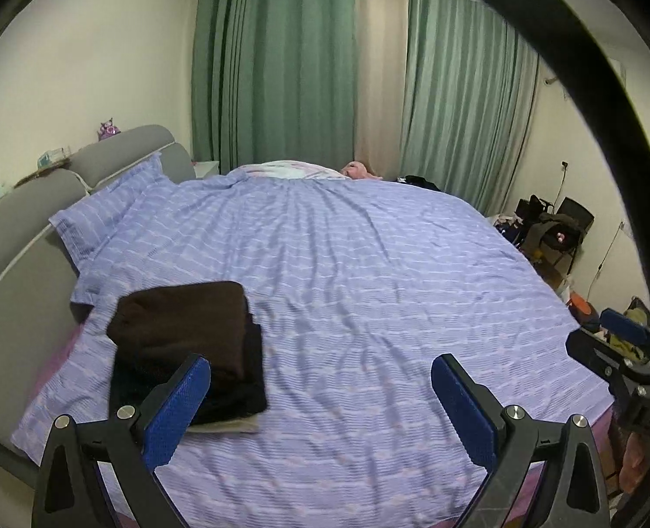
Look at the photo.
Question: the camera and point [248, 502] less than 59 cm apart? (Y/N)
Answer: Y.

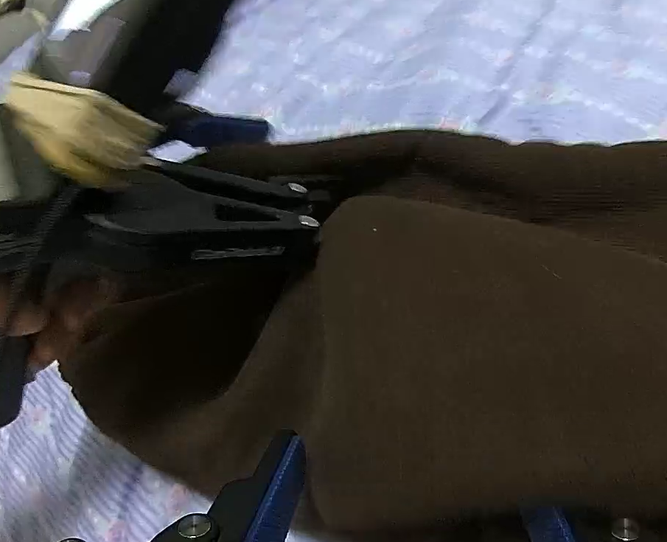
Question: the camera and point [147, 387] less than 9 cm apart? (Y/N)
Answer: N.

